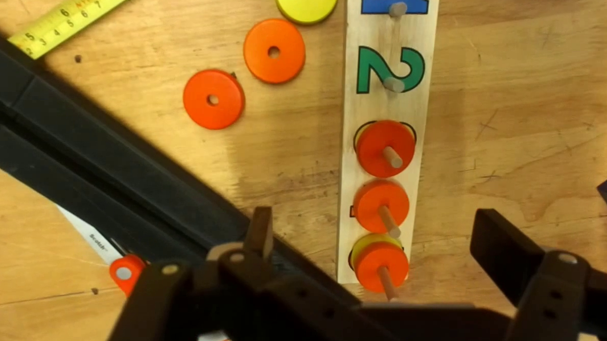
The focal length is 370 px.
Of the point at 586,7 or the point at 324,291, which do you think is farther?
the point at 586,7

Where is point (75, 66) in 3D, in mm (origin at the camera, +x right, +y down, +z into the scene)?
(-137, -63, 227)

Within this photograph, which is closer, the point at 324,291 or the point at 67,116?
the point at 324,291

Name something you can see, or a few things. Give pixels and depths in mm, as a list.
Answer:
- wooden board (383, 107): 235 mm
- tabletop (516, 102): 252 mm

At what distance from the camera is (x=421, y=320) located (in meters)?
0.091

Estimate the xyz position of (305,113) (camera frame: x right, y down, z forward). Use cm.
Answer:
(0.2, -3.8, 24.5)

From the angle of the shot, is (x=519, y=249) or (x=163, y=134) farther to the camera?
(x=163, y=134)

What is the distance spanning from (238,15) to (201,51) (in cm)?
3.1

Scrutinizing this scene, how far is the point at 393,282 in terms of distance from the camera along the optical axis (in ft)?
0.855

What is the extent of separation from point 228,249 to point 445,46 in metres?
0.194

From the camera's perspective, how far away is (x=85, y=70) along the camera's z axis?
0.228 m

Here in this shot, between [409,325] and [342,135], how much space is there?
164 mm

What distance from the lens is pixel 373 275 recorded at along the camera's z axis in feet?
0.853

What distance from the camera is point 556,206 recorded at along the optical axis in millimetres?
282

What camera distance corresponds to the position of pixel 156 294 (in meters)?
0.096

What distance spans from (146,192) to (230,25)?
0.380ft

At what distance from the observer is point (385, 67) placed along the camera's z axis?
0.226 meters

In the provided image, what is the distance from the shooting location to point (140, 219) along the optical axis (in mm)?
244
